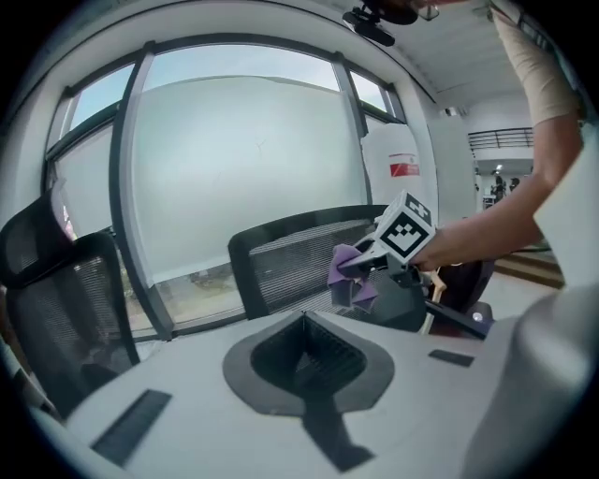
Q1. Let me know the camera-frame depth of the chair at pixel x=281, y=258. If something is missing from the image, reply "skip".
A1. around 29.9cm

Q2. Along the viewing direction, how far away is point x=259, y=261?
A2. around 27.8cm

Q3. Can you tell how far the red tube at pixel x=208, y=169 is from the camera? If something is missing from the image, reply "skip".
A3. skip

